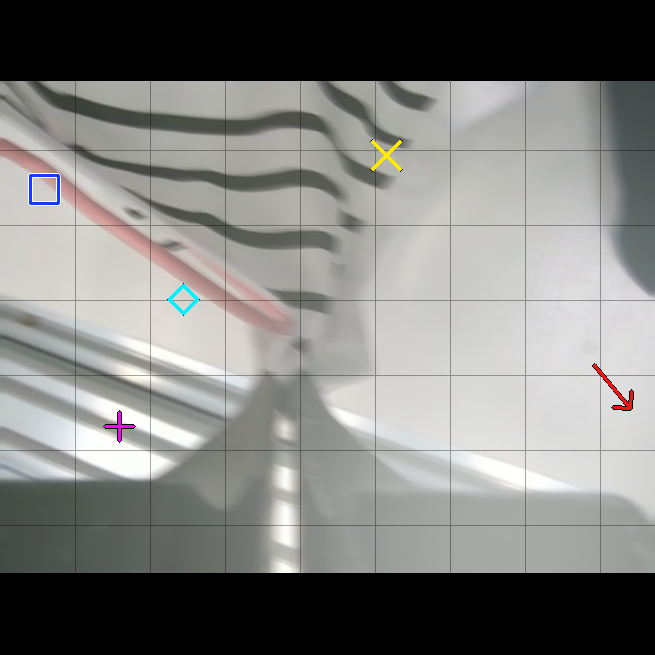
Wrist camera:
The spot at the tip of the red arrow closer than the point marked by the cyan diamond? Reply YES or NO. YES.
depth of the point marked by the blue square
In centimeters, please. Looks like 25.4 cm.
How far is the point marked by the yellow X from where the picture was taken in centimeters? It's about 19.4 cm away.
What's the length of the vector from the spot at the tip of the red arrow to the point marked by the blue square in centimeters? roughly 28.9 cm
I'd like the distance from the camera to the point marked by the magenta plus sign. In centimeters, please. I'd estimate 26.9 cm.
